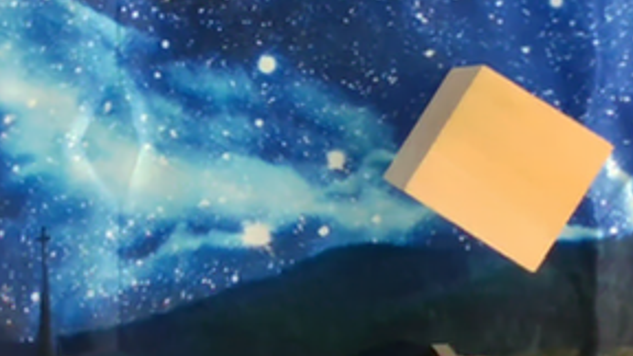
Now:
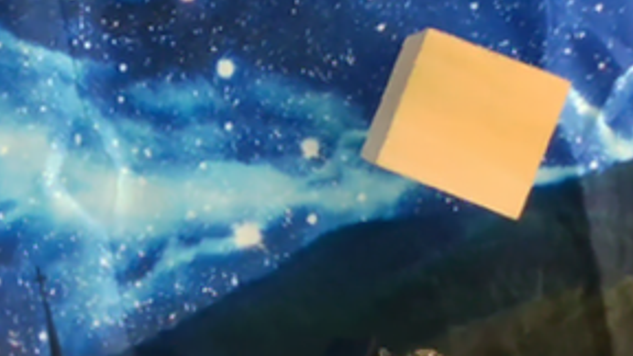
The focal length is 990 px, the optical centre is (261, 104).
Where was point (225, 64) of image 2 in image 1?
[267, 60]
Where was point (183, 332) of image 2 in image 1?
[175, 320]
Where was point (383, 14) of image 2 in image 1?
[434, 40]
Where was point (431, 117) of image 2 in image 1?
[469, 154]
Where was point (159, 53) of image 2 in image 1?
[203, 36]
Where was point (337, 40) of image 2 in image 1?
[383, 58]
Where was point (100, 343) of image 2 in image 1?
[90, 314]
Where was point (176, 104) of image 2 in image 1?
[211, 90]
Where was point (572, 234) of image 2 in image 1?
[579, 294]
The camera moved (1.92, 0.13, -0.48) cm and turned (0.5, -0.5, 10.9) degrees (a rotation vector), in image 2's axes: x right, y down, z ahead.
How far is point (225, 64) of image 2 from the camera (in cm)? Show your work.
Same point in image 1: (267, 60)
Lens distortion: small
With the camera's turn undone = (267, 60) rotated by (-0.5, 0.5, -10.9) degrees = (268, 67)
Disparity in x = 268 - 225 = 43 px
Pixels from centre = 268 - 261 = 7 px
Depth = (focal length * move right - pixels from centre * move ahead) / disparity = (990 * 1.92 - 7 * (-0.48)) / 43 = (1900.8 - (-3.36)) / 43 = 1904.16 / 43 = 44.3 cm
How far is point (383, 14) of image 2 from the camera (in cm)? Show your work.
Same point in image 1: (434, 40)
Lens distortion: small
With the camera's turn undone = (434, 40) rotated by (-0.5, 0.5, -10.9) degrees = (428, 16)
Disparity in x = 428 - 383 = 45 px
Pixels from centre = 428 - 261 = 167 px
Depth = (focal length * move right - pixels from centre * move ahead) / disparity = (990 * 1.92 - 167 * (-0.48)) / 45 = (1900.8 - (-80.16)) / 45 = 1980.96 / 45 = 44.0 cm
